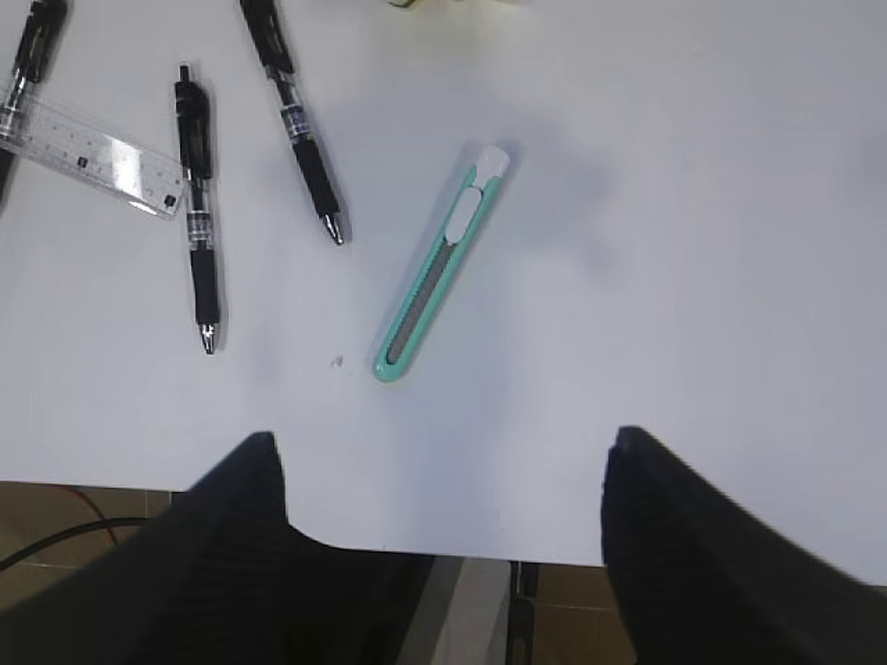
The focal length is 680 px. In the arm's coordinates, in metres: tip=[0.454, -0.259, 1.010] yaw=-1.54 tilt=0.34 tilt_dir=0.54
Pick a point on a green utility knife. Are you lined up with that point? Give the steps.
Green utility knife: at (481, 183)
Where the gripper would land: (507, 299)
Gap right in the image ≈ -0.012 m
Gap up in the image ≈ 0.056 m
Image right, in the arm's axes = (cos(yaw), sin(yaw)) = (cos(-1.54), sin(-1.54)) = (0.031, -1.000)
Image up, in the arm's axes = (-sin(yaw), cos(yaw)) = (1.000, 0.031)
Move = gap right * image right + gap up * image up = -0.012 * (0.031, -1.000) + 0.056 * (1.000, 0.031) = (0.056, 0.014) m
Target = tip + move = (0.454, -0.259) + (0.056, 0.014) = (0.510, -0.245) m
Distance to move = sqrt(0.056^2 + 0.014^2) = 0.058 m
Lined up (within 0.02 m)? 0.058 >= 0.02, so no
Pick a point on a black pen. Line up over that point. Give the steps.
Black pen: at (10, 114)
Where the gripper would land: (507, 299)
Gap right in the image ≈ -0.264 m
Gap up in the image ≈ 0.095 m
Image right, in the arm's axes = (cos(yaw), sin(yaw)) = (cos(-1.54), sin(-1.54)) = (0.031, -1.000)
Image up, in the arm's axes = (-sin(yaw), cos(yaw)) = (1.000, 0.031)
Move = gap right * image right + gap up * image up = -0.264 * (0.031, -1.000) + 0.095 * (1.000, 0.031) = (0.087, 0.267) m
Target = tip + move = (0.454, -0.259) + (0.087, 0.267) = (0.541, 0.008) m
Distance to move = sqrt(0.087^2 + 0.267^2) = 0.281 m
Lined up to begin with (within 0.02 m)? 0.281 >= 0.02, so no
